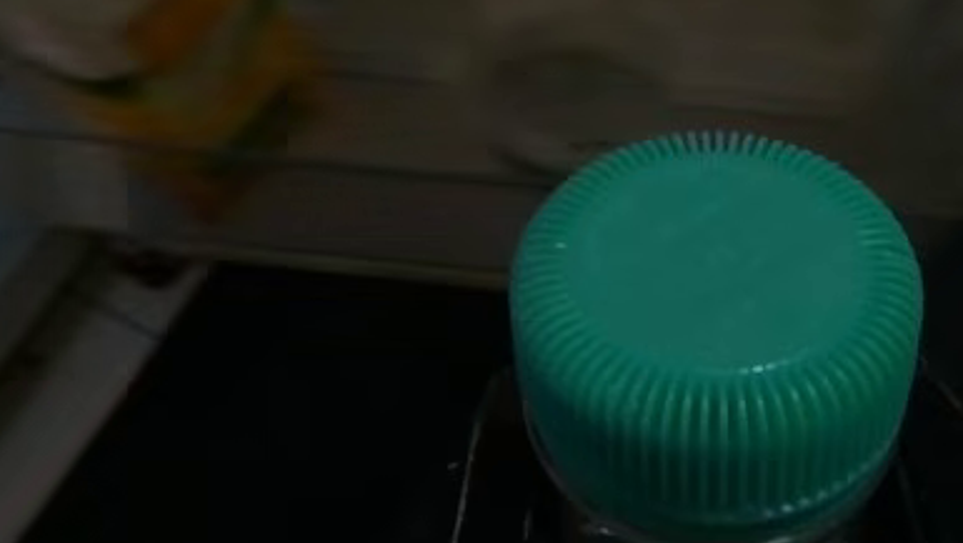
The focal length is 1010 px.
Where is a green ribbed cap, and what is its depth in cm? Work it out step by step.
Pixel: (716, 299)
Opposite edges: (516, 341), (916, 341)
Apparent size = 916 − 516 = 400 px
Real size ≈ 2.8 cm
Depth = focal length × real size ÷ apparent size = 1010 × 2.8 ÷ 400 = 7.1 cm
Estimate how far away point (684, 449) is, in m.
0.065
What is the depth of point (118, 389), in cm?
53.6
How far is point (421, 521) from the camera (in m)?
0.075
